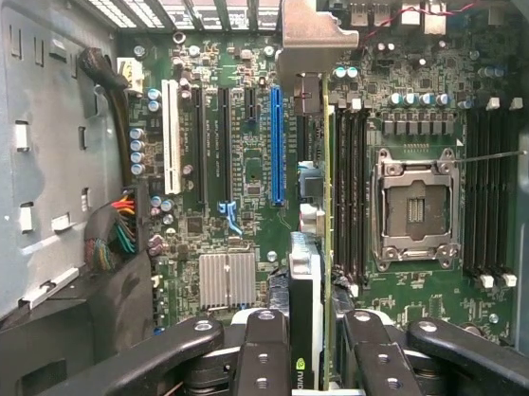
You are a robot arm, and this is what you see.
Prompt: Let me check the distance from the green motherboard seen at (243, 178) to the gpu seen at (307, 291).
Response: 0.182 meters

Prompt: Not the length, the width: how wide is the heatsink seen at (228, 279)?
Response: 0.045 meters

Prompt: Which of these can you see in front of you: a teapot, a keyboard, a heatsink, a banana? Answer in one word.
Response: Heatsink

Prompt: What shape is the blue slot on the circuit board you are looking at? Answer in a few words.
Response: Long, narrow rectangle

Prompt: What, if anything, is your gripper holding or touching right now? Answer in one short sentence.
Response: The gripper is holding a graphics card edge-on between its fingers.

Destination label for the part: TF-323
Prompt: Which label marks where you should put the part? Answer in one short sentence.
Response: The part should go to TF-323.

